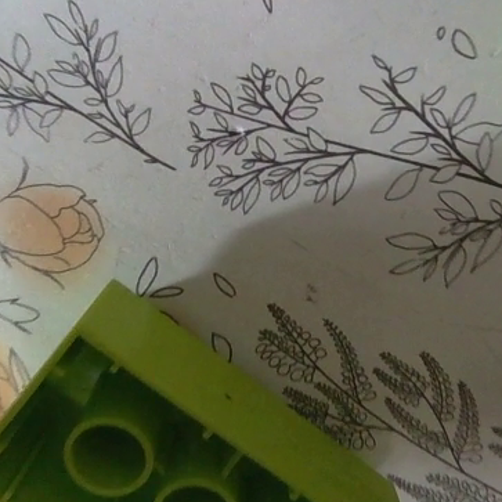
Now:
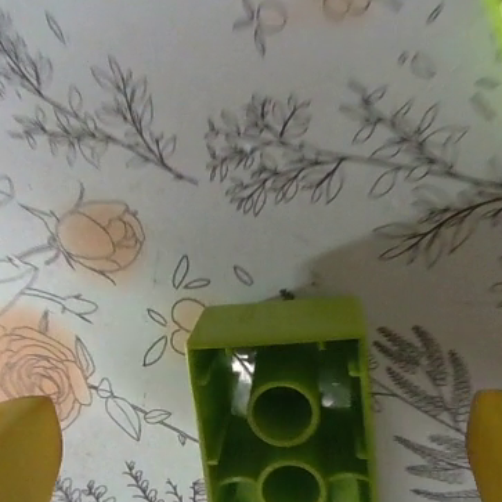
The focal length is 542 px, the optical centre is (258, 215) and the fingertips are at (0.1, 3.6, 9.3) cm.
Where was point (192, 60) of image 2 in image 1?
[179, 12]
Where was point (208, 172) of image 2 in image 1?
[189, 156]
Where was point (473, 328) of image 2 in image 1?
[488, 358]
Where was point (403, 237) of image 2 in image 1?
[419, 249]
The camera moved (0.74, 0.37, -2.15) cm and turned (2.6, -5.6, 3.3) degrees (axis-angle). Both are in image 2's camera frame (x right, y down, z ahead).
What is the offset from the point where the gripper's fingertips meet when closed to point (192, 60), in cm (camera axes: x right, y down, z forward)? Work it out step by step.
Same point in image 1: (179, 12)
Lens distortion: small
Without the rotation = (179, 12) rotated by (-2.6, 5.6, -3.3) degrees = (223, 45)
Parallax in x = 223 - 192 = 31 px
Pixels from centre = 223 - 258 = -35 px
Depth = (focal length × move right - pixels from centre × move ahead) / parallax = (542 × 0.74 - (-35) × (-2.15)) / 31 = (401.08 - 75.25) / 31 = 325.83 / 31 = 10.5 cm
Right of the camera = (x - centre x) × depth / focal length = (192 - 258) × 10.5 / 542 = -1.3 cm
Down from the camera = (y - centre y) × depth / focal length = (60 - 215) × 10.5 / 542 = -3.0 cm
From the fingertips = (right, down, depth) - fingertips = (-1.3, -3.0, 10.5) - (0.1, 3.6, 9.3) = (-1.4, -6.6, 1.2) cm
Between the fingers? no
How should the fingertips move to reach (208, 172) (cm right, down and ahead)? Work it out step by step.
Same point in image 1: (189, 156)
Lens distortion: small
Without the rotation = (189, 156) rotated by (-2.6, 5.6, -3.3) degrees = (240, 184)
Parallax in x = 240 - 208 = 32 px
Pixels from centre = 240 - 258 = -18 px
Depth = (focal length × move right - pixels from centre × move ahead) / parallax = (542 × 0.74 - (-18) × (-2.15)) / 32 = (401.08 - 38.7) / 32 = 362.38 / 32 = 11.3 cm
Right of the camera = (x - centre x) × depth / focal length = (208 - 258) × 11.3 / 542 = -1.0 cm
Down from the camera = (y - centre y) × depth / focal length = (172 - 215) × 11.3 / 542 = -0.9 cm
From the fingertips = (right, down, depth) - fingertips = (-1.0, -0.9, 11.3) - (0.1, 3.6, 9.3) = (-1.1, -4.5, 2.0) cm
Between the fingers? no
